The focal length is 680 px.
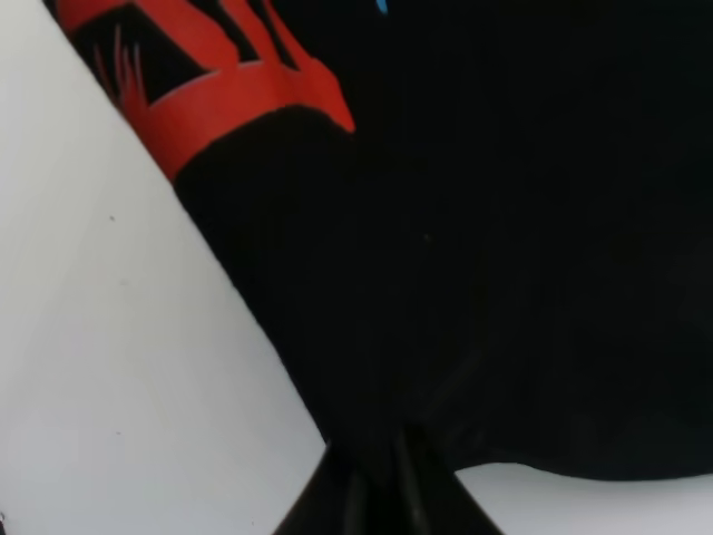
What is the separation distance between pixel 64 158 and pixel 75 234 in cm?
3.0

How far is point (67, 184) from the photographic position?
10.60 inches

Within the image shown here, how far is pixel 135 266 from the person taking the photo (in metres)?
0.28

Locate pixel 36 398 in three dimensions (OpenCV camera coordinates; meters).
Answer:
(-0.142, 0.056, 0.302)

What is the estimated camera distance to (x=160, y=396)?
296mm

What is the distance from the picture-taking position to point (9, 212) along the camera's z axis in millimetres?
275

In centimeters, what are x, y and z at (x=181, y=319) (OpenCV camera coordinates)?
(-7.4, 2.1, 28.3)

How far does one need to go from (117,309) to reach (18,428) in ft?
0.26

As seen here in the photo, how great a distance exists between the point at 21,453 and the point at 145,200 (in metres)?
0.14

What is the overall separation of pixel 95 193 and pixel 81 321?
5.7 cm

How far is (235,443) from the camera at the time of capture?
300 millimetres

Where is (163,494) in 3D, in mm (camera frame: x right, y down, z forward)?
(-89, 102, 312)

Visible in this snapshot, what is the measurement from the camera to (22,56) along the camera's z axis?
255mm

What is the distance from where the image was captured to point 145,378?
294 mm

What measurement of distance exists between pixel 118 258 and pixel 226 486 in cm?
11.4

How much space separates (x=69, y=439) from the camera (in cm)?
30.7

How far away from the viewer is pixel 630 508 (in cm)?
29.1

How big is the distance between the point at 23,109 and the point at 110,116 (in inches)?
1.33
